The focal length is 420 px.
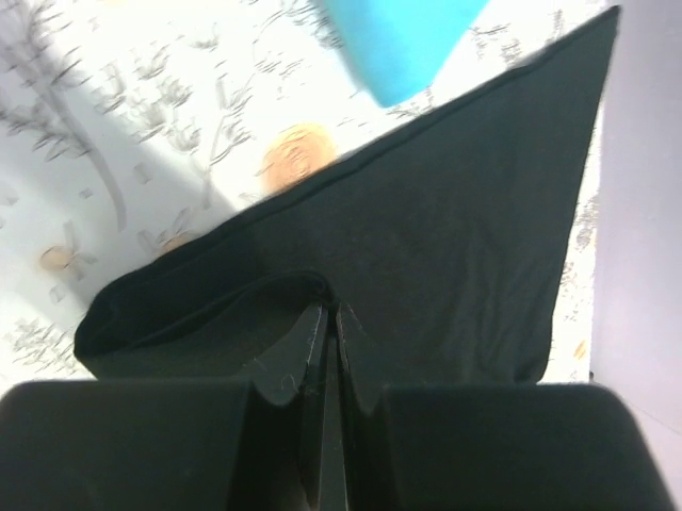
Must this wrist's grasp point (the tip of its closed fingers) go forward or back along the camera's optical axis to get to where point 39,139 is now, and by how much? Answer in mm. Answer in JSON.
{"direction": "back", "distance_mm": 22}

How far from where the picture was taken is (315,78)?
0.569 ft

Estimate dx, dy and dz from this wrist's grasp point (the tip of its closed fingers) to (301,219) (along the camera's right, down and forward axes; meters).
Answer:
(-0.014, -0.037, 0.051)

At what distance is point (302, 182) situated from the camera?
0.193m

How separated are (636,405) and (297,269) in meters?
0.186

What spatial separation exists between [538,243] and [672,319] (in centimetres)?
28.2

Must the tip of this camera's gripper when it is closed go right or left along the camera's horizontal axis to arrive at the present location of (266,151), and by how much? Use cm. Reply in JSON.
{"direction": "left", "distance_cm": 2.6}

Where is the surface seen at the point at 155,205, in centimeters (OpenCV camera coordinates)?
(-6.7, -2.0, 15.8)

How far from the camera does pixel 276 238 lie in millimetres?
196

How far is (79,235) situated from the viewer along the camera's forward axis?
146 mm

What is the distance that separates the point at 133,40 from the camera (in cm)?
13.1

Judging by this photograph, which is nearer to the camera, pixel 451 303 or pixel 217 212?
pixel 217 212

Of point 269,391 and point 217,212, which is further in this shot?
point 217,212

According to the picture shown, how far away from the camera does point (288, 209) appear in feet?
0.633

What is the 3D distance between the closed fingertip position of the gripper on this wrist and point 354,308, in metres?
0.109

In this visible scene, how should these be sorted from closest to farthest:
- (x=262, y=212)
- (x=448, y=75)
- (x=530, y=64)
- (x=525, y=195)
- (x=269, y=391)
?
(x=269, y=391) → (x=262, y=212) → (x=448, y=75) → (x=530, y=64) → (x=525, y=195)

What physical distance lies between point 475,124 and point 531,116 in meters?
0.058

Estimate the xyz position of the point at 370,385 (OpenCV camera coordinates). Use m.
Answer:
(0.007, 0.023, 0.075)

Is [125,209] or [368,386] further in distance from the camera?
[125,209]

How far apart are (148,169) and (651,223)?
18.44 inches

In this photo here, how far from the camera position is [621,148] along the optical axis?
37.5 cm

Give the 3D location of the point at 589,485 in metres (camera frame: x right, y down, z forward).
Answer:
(0.018, 0.016, 0.028)

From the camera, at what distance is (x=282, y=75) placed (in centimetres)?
16.5

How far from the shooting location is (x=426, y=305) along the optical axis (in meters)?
0.307

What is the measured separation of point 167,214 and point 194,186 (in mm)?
15

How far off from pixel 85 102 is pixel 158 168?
31 mm

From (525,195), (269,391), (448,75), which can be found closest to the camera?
(269,391)
